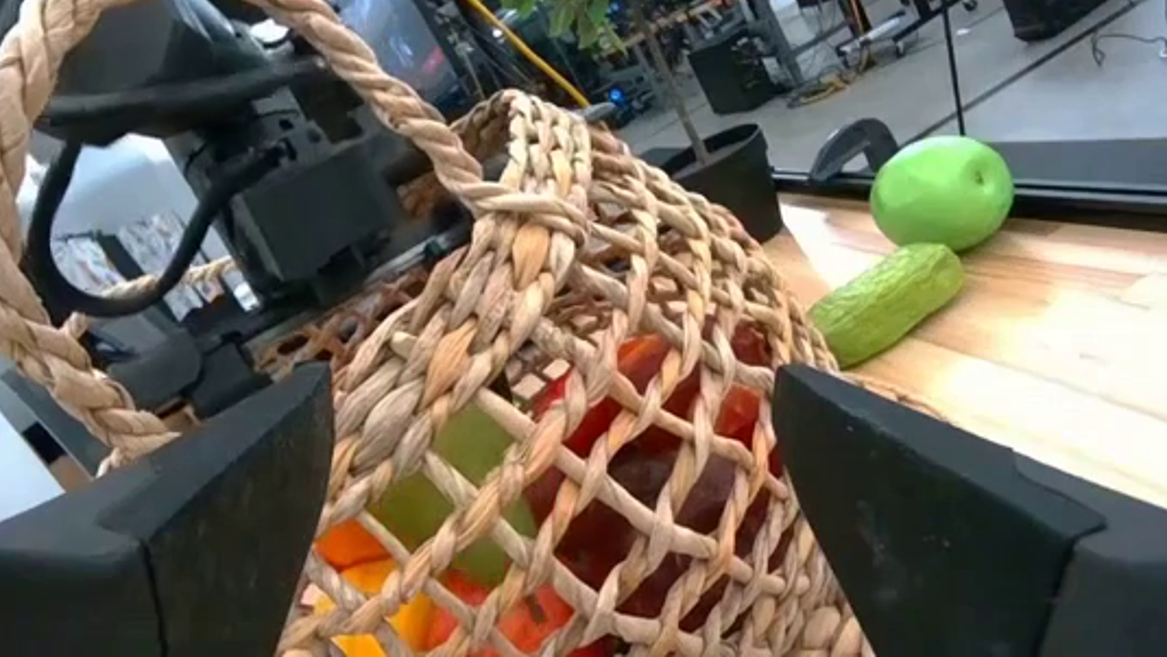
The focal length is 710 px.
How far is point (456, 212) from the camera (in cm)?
30.7
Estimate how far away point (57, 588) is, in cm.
4.6
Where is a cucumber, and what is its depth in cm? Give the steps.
Position in the image: (869, 311)
Edge pixels: (871, 269), (909, 327)
Size in the image = sqrt((909 - 871)^2 + (327 - 269)^2) = 69 px
Physical size: about 4.3 cm
Distance from the camera = focal length * physical size / size in the image = 710 * 4.3 / 69 = 44.2 cm
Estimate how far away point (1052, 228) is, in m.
0.461
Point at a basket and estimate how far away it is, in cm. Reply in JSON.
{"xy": [603, 260], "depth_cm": 21.5}
